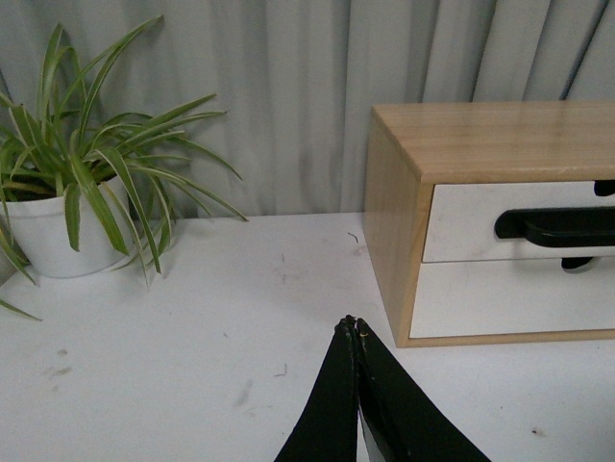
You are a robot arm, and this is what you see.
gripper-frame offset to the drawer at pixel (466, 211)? 129 millimetres right; 77 millimetres down; 220 millimetres forward.
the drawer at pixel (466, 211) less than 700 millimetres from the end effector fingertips Yes.
